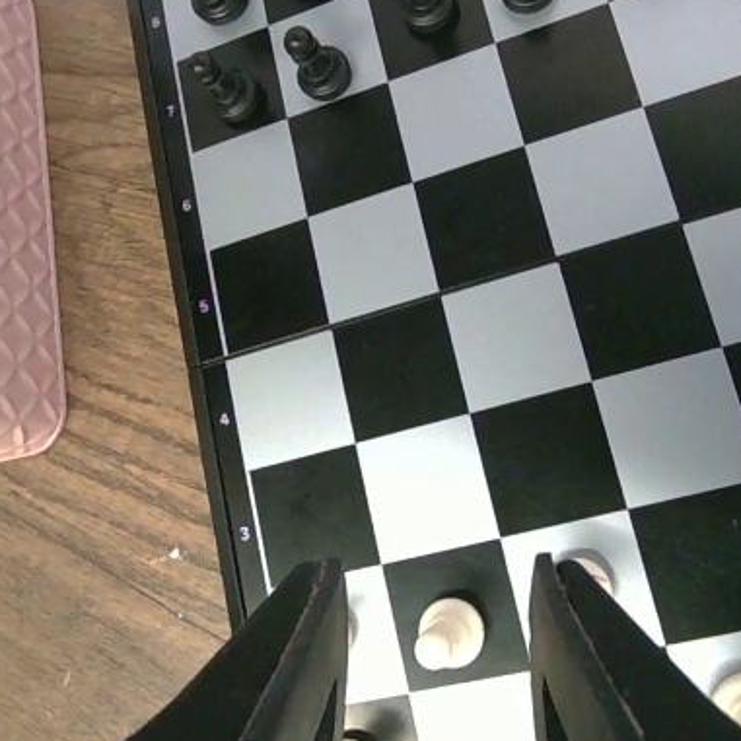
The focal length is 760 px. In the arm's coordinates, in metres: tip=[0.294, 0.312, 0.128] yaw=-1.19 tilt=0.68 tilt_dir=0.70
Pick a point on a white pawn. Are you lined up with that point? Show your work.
White pawn: at (446, 631)
Going straight down, the gripper lands at: (532, 551)
Gap right in the picture: about -0.020 m
Gap up in the picture: about -0.018 m
Picture right, in the arm's axes = (cos(yaw), sin(yaw)) = (cos(-1.19), sin(-1.19)) = (0.372, -0.928)
Picture up, in the arm's axes = (-sin(yaw), cos(yaw)) = (0.928, 0.372)
Move = gap right * picture right + gap up * picture up = -0.020 * (0.372, -0.928) + (-0.018) * (0.928, 0.372) = (-0.024, 0.012) m
New position = tip + move = (0.294, 0.312) + (-0.024, 0.012) = (0.270, 0.324) m
Length of the move = sqrt((-0.024)^2 + 0.012^2) = 0.027 m
Lined up (within 0.02 m)? 0.027 >= 0.02, so no
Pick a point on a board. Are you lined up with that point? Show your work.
Board: at (681, 314)
Going straight down, the gripper lands at: (532, 551)
Gap right in the picture: about 0.038 m
Gap up in the picture: about 0.057 m
Picture right, in the arm's axes = (cos(yaw), sin(yaw)) = (cos(-1.19), sin(-1.19)) = (0.372, -0.928)
Picture up, in the arm's axes = (-sin(yaw), cos(yaw)) = (0.928, 0.372)
Move = gap right * picture right + gap up * picture up = 0.038 * (0.372, -0.928) + 0.057 * (0.928, 0.372) = (0.067, -0.014) m
New position = tip + move = (0.294, 0.312) + (0.067, -0.014) = (0.361, 0.298) m
Length of the move = sqrt(0.067^2 + (-0.014)^2) = 0.068 m
Lined up (within 0.02 m)? 0.068 >= 0.02, so no
